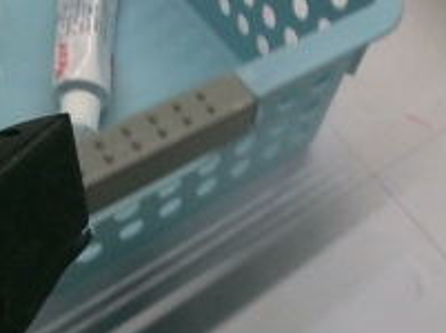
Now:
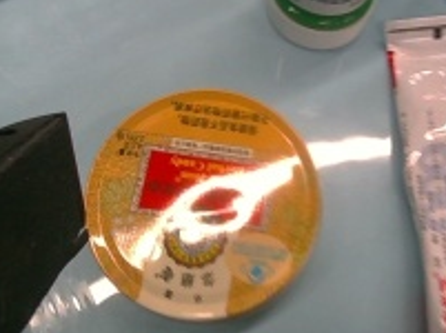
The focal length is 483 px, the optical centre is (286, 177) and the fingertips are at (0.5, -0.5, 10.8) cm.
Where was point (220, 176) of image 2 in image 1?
out of view
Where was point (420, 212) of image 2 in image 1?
[59, 16]
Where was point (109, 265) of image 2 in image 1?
out of view
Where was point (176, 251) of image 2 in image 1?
out of view
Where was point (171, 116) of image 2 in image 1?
out of view
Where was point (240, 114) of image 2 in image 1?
out of view
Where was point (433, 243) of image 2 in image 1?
[61, 27]
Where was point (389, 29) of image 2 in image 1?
out of view
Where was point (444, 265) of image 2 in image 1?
[65, 36]
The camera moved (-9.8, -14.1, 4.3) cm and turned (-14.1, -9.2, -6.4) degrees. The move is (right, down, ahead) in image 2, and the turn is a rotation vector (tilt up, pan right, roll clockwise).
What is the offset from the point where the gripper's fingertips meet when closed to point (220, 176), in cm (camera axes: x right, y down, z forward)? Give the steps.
Same point in image 1: out of view, so can't triangulate
Depth by eye ≈ 14.4 cm
Right of the camera = (x - centre x) · depth / focal length = (220 - 286) · 14.4 / 483 = -2.0 cm
Down from the camera = (y - centre y) · depth / focal length = (176 - 177) · 14.4 / 483 = 0.0 cm
From the fingertips = (right, down, depth) - fingertips = (-2.0, 0.0, 14.4) - (0.5, -0.5, 10.8) = (-2.5, 0.5, 3.6) cm
Would closing now pinch that exact spot? no
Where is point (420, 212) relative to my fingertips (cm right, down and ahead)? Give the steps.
Same point in image 1: (59, 16)
Lens distortion: small
With the camera's turn undone = (59, 16) rotated by (14.1, 9.2, 6.4) degrees = (153, -139)
Parallax in y = -139 - 212 = -351 px
Pixels from centre = -139 - 177 = -316 px
Depth = (focal length · move down - pixels from centre · move ahead) / parallax = (483 · (-14.1) - (-316) · 4.3) / (-351) = (-6810.3 - (-1358.8)) / (-351) = -5451.5 / (-351) = 15.5 cm
Right of the camera = (x - centre x) · depth / focal length = (420 - 286) · 15.5 / 483 = 4.3 cm
Down from the camera = (y - centre y) · depth / focal length = (212 - 177) · 15.5 / 483 = 1.1 cm
From the fingertips = (right, down, depth) - fingertips = (4.3, 1.1, 15.5) - (0.5, -0.5, 10.8) = (3.8, 1.6, 4.7) cm
Would closing now pinch that exact spot? no
